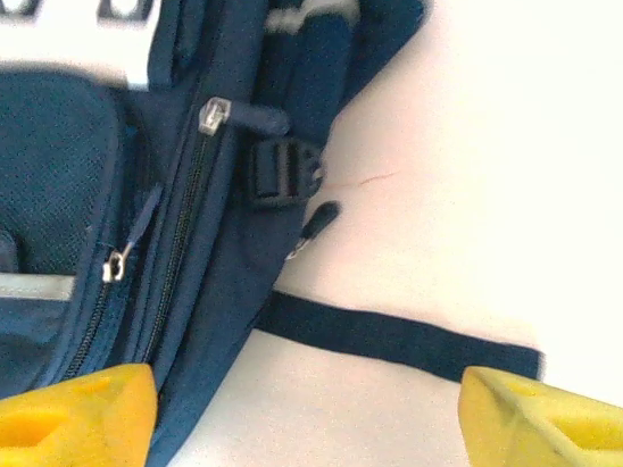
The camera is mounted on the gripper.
the black strap at <396, 342> left-right relation to gripper:
right
end effector to the black strap at <396, 342> axial (mm):
109
